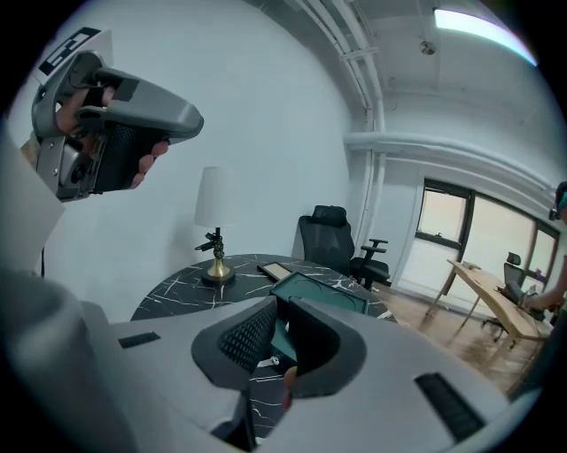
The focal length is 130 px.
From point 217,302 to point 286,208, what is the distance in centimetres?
83.9

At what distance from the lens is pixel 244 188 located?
73.0cm

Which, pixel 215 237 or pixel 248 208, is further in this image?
pixel 248 208

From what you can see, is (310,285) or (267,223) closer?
(310,285)

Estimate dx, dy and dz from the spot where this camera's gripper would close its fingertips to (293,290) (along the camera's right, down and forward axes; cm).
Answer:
(3.7, 12.0, 24.2)

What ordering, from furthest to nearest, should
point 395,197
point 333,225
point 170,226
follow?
1. point 395,197
2. point 333,225
3. point 170,226

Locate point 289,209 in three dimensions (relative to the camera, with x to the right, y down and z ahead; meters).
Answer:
(0.051, -0.158, 1.078)

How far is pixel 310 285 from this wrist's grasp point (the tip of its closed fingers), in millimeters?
316

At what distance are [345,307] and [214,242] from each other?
1.438 feet

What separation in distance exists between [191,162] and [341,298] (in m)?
0.769

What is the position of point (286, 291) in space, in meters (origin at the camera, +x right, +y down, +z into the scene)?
(0.010, 0.171, 0.339)

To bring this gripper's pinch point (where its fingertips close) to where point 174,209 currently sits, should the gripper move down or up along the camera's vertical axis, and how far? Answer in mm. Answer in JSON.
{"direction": "up", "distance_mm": 136}

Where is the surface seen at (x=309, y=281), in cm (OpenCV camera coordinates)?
(8.4, 16.9, 40.0)

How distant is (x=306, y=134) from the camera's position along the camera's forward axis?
98.2cm

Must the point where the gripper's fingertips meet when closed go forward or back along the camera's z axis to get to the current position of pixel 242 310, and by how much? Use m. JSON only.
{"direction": "back", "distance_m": 0.030}

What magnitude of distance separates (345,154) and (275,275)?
190.9 cm

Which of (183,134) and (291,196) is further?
(291,196)

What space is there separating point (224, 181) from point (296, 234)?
95.2 centimetres

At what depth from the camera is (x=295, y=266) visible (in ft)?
2.120

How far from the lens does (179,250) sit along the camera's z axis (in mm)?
520

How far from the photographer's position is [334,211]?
4.152ft

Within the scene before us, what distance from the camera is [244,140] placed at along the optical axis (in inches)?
25.24

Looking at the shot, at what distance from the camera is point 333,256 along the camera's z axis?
3.900 ft

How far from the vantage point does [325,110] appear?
3.574ft

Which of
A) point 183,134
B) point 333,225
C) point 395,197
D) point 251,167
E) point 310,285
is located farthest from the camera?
point 395,197

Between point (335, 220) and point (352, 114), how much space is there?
6.085ft

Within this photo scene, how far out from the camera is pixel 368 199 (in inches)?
68.96
